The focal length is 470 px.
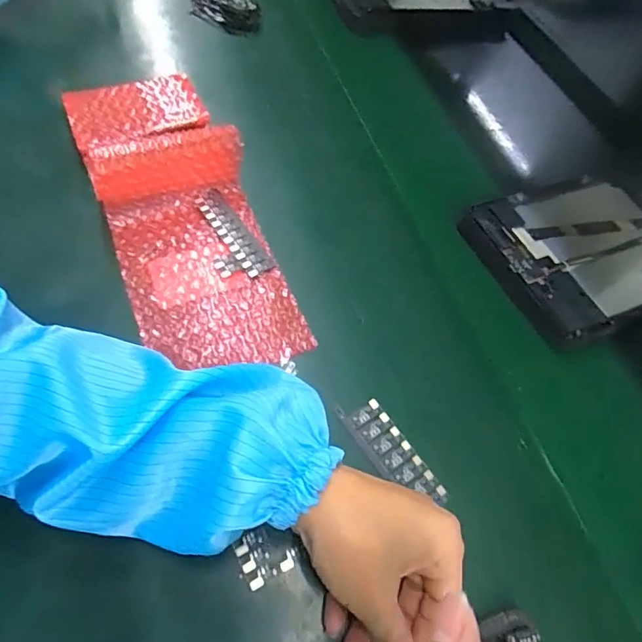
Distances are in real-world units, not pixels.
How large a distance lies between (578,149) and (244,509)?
31.54 inches

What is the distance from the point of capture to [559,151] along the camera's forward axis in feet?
2.521

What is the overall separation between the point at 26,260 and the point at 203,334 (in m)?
0.161

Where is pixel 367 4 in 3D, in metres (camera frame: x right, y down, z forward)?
(0.061, -0.418, 0.618)

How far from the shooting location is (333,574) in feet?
0.751

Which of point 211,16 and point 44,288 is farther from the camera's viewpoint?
point 211,16

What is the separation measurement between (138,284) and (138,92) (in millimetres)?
221

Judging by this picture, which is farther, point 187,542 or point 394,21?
point 394,21

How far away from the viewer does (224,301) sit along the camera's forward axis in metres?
0.371

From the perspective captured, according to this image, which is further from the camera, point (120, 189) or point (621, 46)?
point (621, 46)

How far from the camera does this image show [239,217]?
1.334 feet

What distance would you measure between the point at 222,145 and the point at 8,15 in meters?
0.383

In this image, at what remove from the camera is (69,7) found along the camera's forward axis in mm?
596

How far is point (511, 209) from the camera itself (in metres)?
0.440

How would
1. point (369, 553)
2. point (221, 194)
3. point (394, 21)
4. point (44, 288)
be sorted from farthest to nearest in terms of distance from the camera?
point (394, 21) > point (221, 194) > point (44, 288) > point (369, 553)

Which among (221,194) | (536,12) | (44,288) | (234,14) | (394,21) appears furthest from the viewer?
(536,12)

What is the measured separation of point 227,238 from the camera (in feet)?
1.301

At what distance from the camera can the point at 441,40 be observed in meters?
0.655

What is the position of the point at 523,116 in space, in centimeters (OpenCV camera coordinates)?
(31.1, -31.4, 71.7)

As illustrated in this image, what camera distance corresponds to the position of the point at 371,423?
326 millimetres

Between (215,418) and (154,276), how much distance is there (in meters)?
0.186

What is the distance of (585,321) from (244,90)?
800mm

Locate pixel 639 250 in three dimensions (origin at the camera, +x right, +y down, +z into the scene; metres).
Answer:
(0.289, -0.064, 0.425)
